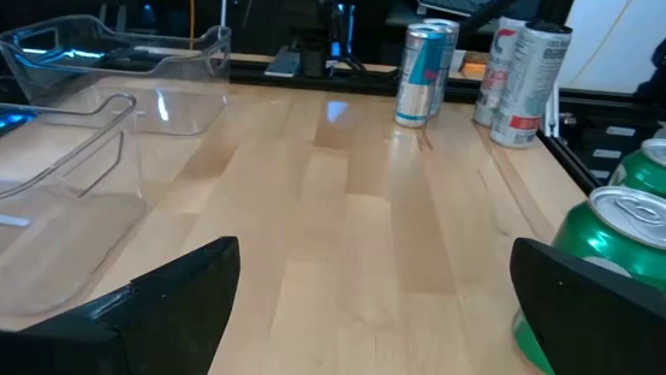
Is the surface at (203, 296) in excess of 6 cm from the lens? Answer: Yep
Is the surface at (146, 335) in excess of 16 cm from the lens? Answer: Nope
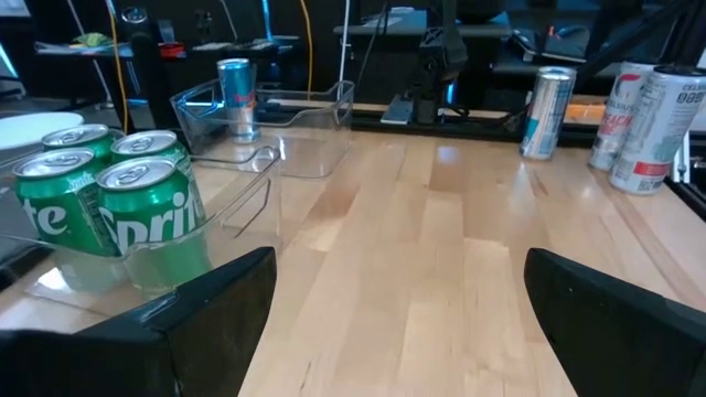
Is the surface at (675, 333) in excess of 8.7 cm from the lens? Answer: Nope
Is the surface at (461, 152) in excess of 100 cm from the lens? Answer: Nope
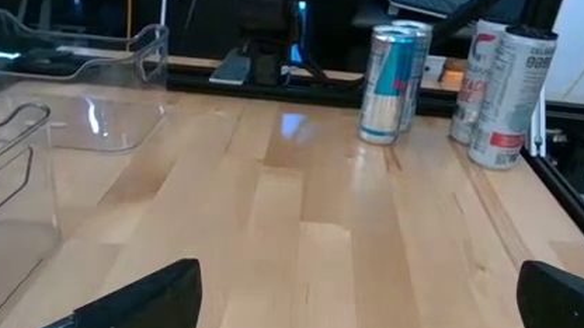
Is the surface at (260, 108) in excess of 30 cm from the lens? Answer: Yep
Is the surface at (296, 7) in excess of 30 cm from the lens? Answer: Yep
